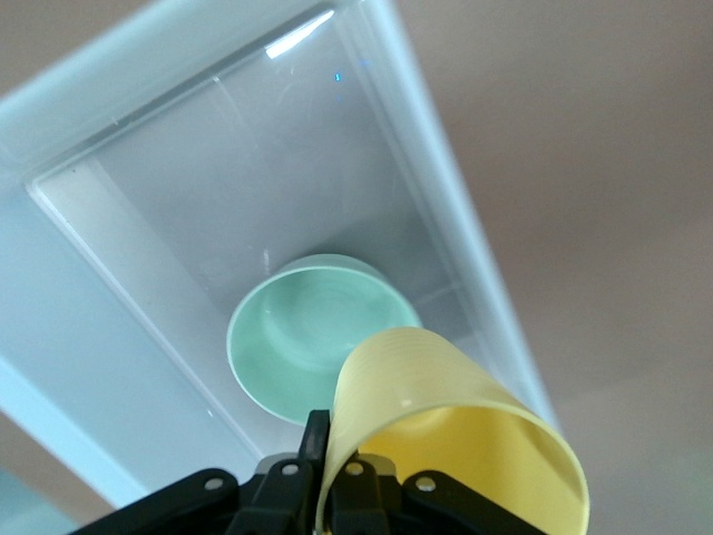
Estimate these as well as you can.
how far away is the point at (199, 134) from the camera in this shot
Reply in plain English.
That's 25.5 centimeters.
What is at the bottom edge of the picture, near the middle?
It is a black gripper with visible screws.
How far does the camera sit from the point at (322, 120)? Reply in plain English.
25.3 centimeters or so.
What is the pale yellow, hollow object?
A cup
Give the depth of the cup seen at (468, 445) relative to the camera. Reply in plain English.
About 18.8 centimeters.
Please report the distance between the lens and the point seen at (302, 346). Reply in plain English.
31.8 centimeters, roughly.
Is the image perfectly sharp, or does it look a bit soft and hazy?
The image looks a bit soft and hazy, with low contrast in places.
